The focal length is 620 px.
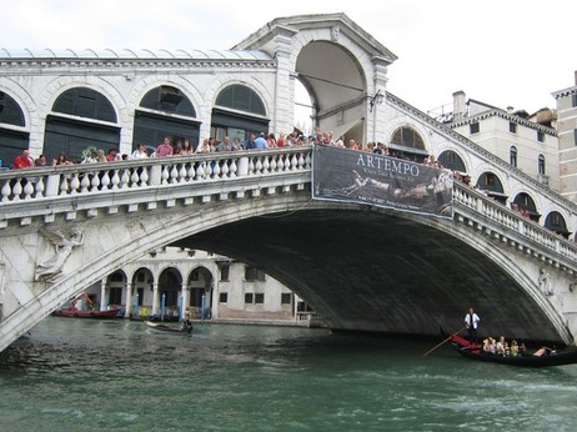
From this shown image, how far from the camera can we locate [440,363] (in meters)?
17.7

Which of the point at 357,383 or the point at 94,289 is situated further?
the point at 94,289

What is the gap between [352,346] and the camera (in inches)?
926

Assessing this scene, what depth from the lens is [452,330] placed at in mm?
24323

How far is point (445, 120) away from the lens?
3670 centimetres

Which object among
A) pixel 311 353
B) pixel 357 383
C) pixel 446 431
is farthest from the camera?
pixel 311 353

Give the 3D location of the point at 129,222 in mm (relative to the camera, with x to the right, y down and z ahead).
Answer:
(-3247, 138, 12802)

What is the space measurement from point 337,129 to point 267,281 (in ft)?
65.2

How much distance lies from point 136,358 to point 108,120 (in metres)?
6.98

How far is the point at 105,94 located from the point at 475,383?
1118 centimetres

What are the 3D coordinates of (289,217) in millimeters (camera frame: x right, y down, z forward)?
(23, 50, 16962)

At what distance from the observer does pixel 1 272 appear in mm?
11403

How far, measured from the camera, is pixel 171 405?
35.3ft

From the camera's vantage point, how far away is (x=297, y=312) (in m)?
37.8

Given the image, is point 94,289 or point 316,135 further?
point 94,289

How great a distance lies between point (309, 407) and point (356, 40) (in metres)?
12.7

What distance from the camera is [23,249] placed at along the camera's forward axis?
38.2 feet

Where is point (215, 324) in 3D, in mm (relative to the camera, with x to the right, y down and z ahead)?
(-4558, 6766, 39038)

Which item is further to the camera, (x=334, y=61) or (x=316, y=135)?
(x=334, y=61)

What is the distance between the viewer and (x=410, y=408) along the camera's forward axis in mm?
10935

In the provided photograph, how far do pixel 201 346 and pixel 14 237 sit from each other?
12.0 metres

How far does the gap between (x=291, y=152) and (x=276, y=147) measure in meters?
0.51

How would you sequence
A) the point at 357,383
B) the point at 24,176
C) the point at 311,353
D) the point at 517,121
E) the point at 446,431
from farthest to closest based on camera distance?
the point at 517,121 > the point at 311,353 > the point at 357,383 > the point at 24,176 > the point at 446,431
